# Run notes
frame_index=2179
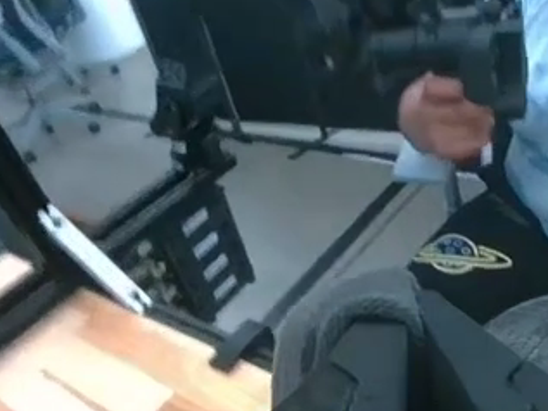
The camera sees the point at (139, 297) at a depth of 634 mm.
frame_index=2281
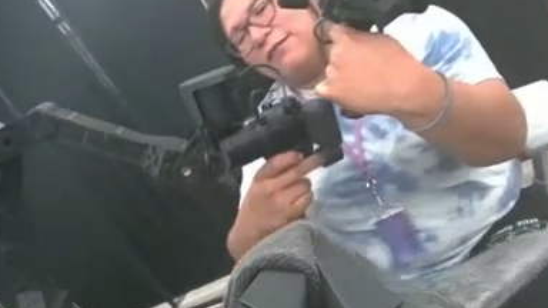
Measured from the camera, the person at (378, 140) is 763 mm away.
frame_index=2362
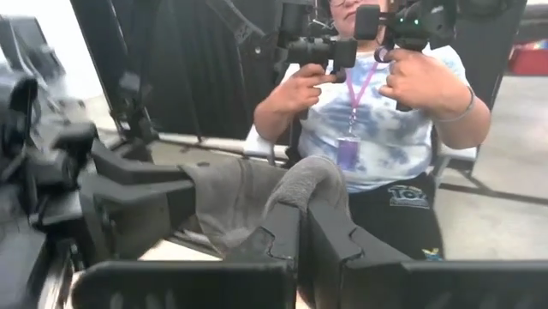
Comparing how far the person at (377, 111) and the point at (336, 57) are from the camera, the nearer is the point at (336, 57).
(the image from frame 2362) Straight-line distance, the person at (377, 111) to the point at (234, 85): 1524 mm.
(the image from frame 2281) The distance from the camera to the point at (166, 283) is 2389 mm.
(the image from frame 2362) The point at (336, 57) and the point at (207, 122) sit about 1970 mm from each other.
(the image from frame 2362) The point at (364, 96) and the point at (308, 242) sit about 708 mm from each other.
